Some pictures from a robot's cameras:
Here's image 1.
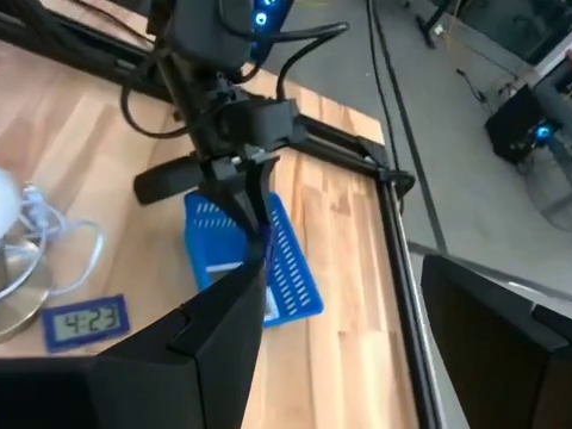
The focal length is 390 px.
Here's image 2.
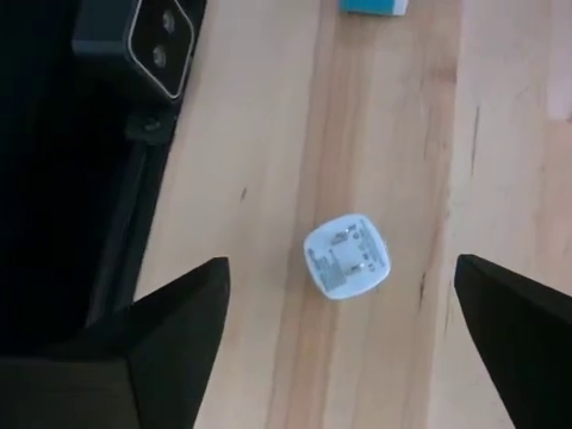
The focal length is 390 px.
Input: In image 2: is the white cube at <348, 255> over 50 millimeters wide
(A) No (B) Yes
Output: (A)
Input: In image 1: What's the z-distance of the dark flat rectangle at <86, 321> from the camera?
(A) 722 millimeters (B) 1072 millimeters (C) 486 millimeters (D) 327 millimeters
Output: (D)
